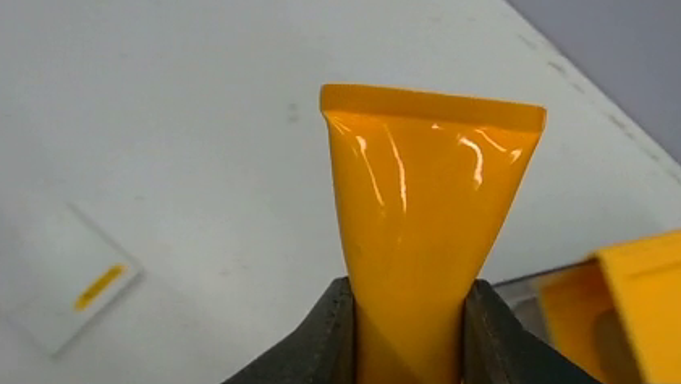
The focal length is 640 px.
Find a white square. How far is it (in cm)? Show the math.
Location: (67, 273)
Endpoints: (22, 240), (94, 315)
Size in the image = √((94 − 22)² + (315 − 240)²) = 104 px
Real size ≈ 7.3 cm
Depth = focal length × real size / size in the image = 640 × 7.3 / 104 = 44.9 cm
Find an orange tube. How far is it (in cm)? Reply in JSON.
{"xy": [426, 164], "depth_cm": 11.7}
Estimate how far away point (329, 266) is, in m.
0.478
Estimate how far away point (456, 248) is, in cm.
12.1
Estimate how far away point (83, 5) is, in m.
0.513
